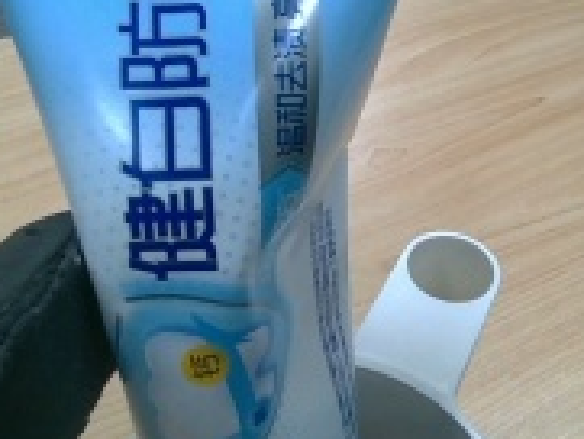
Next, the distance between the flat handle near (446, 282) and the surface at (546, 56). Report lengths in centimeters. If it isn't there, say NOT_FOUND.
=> My estimate is 28 cm.
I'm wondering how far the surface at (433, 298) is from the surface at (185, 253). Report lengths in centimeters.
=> Around 8 cm.
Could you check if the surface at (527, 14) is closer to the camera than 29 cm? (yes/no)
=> no
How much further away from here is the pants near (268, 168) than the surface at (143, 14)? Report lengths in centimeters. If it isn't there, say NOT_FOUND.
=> NOT_FOUND
